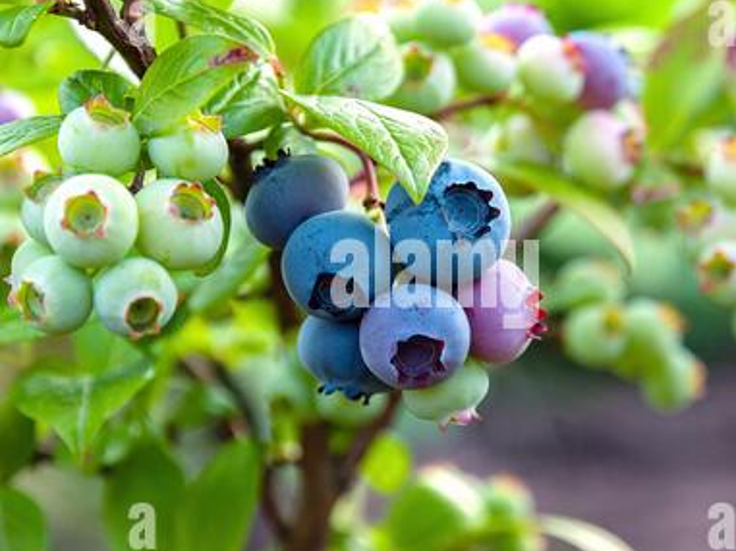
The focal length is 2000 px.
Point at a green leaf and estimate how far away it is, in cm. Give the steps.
Location: (383, 136)
Edge pixels: (286, 93), (439, 163)
Apparent span = sqrt((439 - 286)**2 + (163 - 93)**2) = 168 px
Physical span ~ 2.2 cm
Depth = focal length * physical span / apparent span = 2000 * 2.2 / 168 = 26.2 cm
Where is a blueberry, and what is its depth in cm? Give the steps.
Location: (451, 225)
Edge pixels: (400, 260), (501, 188)
Apparent span = sqrt((501 - 400)**2 + (260 - 188)**2) = 124 px
Physical span ~ 1.6 cm
Depth = focal length * physical span / apparent span = 2000 * 1.6 / 124 = 25.8 cm
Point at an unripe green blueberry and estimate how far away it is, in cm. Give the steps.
Location: (91, 221)
Edge pixels: (45, 215), (138, 227)
Apparent span = sqrt((138 - 45)**2 + (227 - 215)**2) = 94 px
Physical span ~ 1.2 cm
Depth = focal length * physical span / apparent span = 2000 * 1.2 / 94 = 25.5 cm
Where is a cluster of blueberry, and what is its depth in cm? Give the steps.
Location: (396, 283)
Edge pixels: (254, 182), (509, 360)
Apparent span = sqrt((509 - 254)**2 + (360 - 182)**2) = 311 px
Physical span ~ 4.0 cm
Depth = focal length * physical span / apparent span = 2000 * 4.0 / 311 = 25.7 cm
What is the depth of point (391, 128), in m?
0.260
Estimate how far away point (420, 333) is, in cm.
25.0
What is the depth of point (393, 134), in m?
0.259
